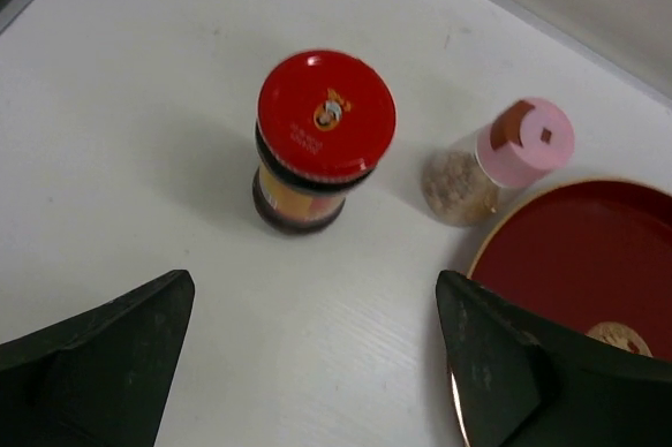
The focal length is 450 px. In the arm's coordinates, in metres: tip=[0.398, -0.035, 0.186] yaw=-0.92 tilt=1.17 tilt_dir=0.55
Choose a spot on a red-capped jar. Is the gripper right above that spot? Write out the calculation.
Red-capped jar: pixel (325, 138)
Going straight down, the gripper lands at: (265, 321)
Offset right in the image ≈ 0.012 m
Offset up in the image ≈ 0.072 m
Image right, in the arm's axes = (cos(yaw), sin(yaw)) = (cos(-0.92), sin(-0.92)) = (0.606, -0.796)
Image up, in the arm's axes = (-sin(yaw), cos(yaw)) = (0.796, 0.606)
Move = offset right · image right + offset up · image up = 0.012 · (0.606, -0.796) + 0.072 · (0.796, 0.606) = (0.065, 0.034) m
Target = tip + move = (0.398, -0.035) + (0.065, 0.034) = (0.463, -0.001) m
Length of the move = √(0.065² + 0.034²) = 0.073 m
Lined up (within 0.02 m)? 0.073 ≥ 0.02, so no
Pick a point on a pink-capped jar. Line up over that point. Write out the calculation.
Pink-capped jar: pixel (503, 156)
Going straight down, the gripper lands at: (265, 321)
Offset right in the image ≈ 0.126 m
Offset up in the image ≈ 0.090 m
Image right, in the arm's axes = (cos(yaw), sin(yaw)) = (cos(-0.92), sin(-0.92)) = (0.606, -0.796)
Image up, in the arm's axes = (-sin(yaw), cos(yaw)) = (0.796, 0.606)
Move = offset right · image right + offset up · image up = 0.126 · (0.606, -0.796) + 0.090 · (0.796, 0.606) = (0.148, -0.046) m
Target = tip + move = (0.398, -0.035) + (0.148, -0.046) = (0.546, -0.081) m
Length of the move = √(0.148² + (-0.046)²) = 0.155 m
Lined up to begin with (within 0.02 m)? 0.155 ≥ 0.02, so no
